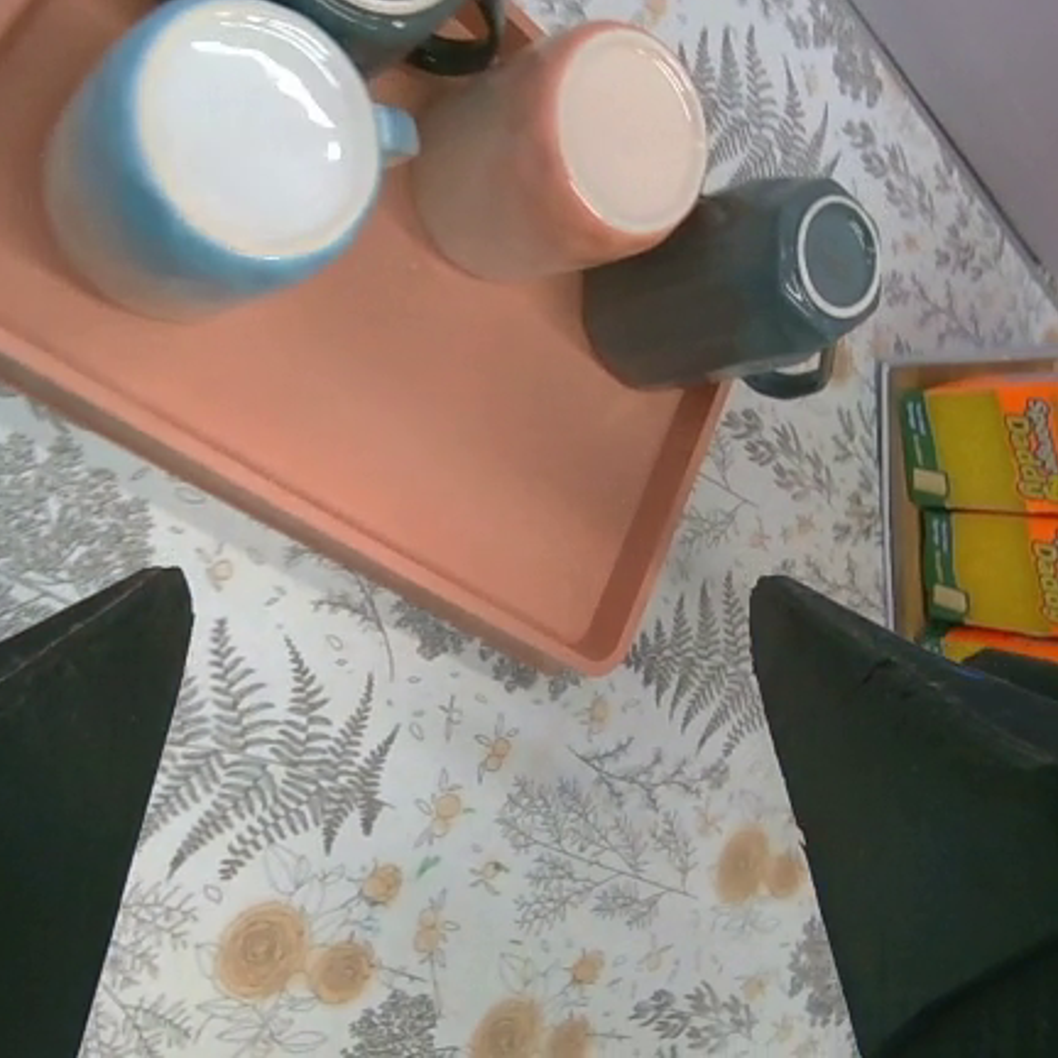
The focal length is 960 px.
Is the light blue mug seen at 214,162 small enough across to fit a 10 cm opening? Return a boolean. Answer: True
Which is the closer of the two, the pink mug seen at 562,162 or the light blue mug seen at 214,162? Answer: light blue mug
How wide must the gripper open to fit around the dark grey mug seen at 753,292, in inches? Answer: 3.0
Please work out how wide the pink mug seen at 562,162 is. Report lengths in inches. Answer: 3.1
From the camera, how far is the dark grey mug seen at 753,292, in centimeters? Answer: 36.5
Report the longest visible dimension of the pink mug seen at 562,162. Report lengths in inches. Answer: 4.6
